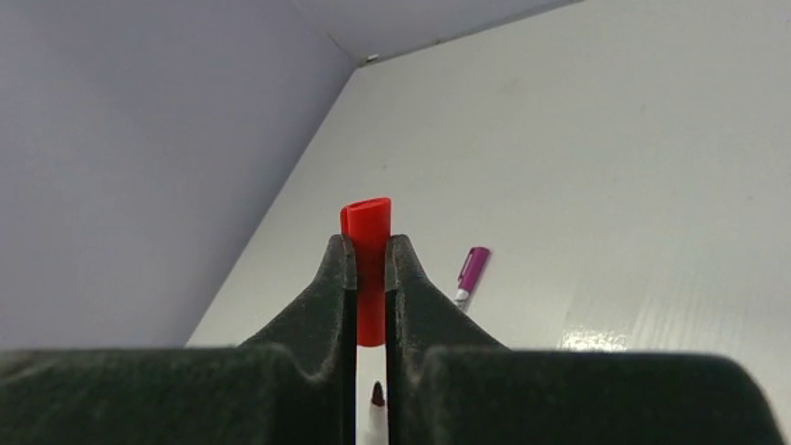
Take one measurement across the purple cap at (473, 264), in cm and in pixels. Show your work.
True size ≈ 3.8 cm
Endpoints: (463, 288), (482, 247)
Size in the image = √((482 - 463)² + (288 - 247)²) = 45 px
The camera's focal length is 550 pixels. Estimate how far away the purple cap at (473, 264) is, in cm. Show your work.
Distance = focal length · true size / size in the image = 550 · 3.8 / 45 = 46.4 cm
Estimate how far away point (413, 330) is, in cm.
8.4
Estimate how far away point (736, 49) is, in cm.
41.6
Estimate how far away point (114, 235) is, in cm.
73.1
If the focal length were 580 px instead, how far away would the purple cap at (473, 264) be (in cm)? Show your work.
Distance = focal length · true size / size in the image = 580 · 3.8 / 45 = 49.0 cm
